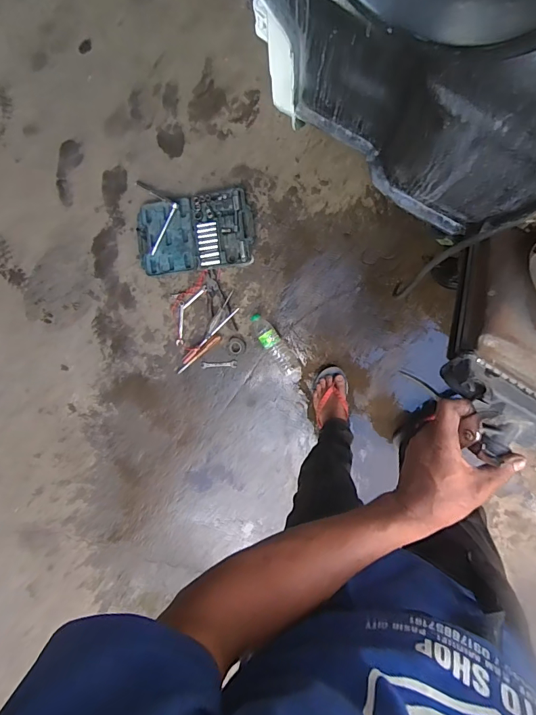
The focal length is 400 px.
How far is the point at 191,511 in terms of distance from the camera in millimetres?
1381

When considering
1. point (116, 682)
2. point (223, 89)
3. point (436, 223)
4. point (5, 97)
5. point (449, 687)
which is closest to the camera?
point (116, 682)

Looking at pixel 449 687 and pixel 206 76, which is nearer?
pixel 449 687

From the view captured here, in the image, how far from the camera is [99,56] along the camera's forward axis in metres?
1.180

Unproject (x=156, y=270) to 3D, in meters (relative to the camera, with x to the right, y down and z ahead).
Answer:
(-0.361, -0.284, 1.258)

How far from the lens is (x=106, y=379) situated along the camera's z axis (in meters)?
1.354

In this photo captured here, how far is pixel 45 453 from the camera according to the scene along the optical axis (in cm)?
139.4

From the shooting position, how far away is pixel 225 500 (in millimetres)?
1370

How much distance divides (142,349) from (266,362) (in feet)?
1.393

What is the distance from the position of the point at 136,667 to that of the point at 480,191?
54.0 cm

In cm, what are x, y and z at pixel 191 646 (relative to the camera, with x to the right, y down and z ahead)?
(-5.4, 20.0, 29.7)

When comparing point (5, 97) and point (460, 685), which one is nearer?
point (460, 685)

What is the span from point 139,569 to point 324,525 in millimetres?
1210

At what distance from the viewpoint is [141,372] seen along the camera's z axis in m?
1.332

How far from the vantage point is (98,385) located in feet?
4.431

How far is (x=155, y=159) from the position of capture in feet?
4.050

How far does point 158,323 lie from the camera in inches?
51.58

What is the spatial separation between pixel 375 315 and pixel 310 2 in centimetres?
93.4

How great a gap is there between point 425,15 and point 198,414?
121.1cm

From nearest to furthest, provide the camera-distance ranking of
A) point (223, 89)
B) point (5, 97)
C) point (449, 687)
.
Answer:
1. point (449, 687)
2. point (223, 89)
3. point (5, 97)

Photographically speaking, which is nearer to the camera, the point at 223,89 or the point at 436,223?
the point at 436,223

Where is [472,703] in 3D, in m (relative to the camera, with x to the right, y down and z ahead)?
(0.133, 0.224, 0.289)

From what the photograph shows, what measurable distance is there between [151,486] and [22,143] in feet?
4.145
